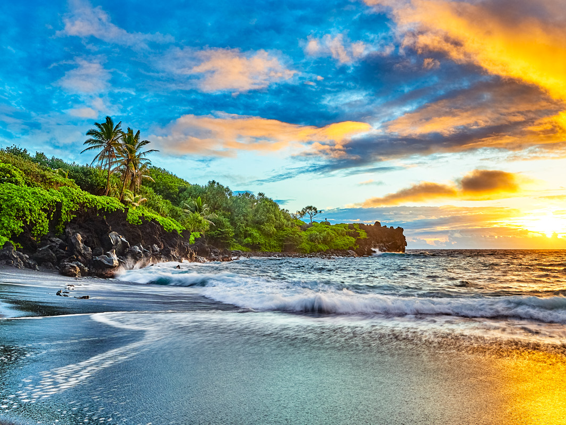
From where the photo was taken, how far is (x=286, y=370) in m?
4.14

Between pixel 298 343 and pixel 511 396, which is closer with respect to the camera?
pixel 511 396

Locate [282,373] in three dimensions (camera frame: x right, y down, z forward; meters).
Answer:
(-0.02, 1.75, 4.03)

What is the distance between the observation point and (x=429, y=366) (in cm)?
465

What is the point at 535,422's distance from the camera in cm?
314

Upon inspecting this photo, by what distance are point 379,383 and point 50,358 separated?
363 centimetres

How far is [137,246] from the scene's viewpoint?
77.3ft

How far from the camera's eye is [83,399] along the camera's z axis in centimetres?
286

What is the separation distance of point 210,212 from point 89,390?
60.2 metres

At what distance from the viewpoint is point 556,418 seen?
3253 millimetres

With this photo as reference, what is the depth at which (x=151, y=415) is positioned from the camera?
2681 millimetres

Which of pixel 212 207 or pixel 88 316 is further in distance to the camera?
pixel 212 207

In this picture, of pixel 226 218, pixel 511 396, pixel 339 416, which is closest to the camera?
pixel 339 416

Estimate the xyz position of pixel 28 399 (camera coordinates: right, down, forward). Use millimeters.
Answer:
(-2044, 1506, 2752)

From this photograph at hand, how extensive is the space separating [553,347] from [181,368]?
5.58 meters

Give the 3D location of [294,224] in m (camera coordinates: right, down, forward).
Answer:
(2.05, 2.72, 79.87)

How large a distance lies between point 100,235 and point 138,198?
15034 mm

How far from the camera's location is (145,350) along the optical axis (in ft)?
15.3

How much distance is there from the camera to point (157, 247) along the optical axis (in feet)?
89.4

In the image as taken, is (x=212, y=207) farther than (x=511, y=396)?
Yes

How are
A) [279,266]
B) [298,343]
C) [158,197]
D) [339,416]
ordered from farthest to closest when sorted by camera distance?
[158,197]
[279,266]
[298,343]
[339,416]

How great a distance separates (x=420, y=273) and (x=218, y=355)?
19669mm

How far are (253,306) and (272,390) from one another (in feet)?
21.1
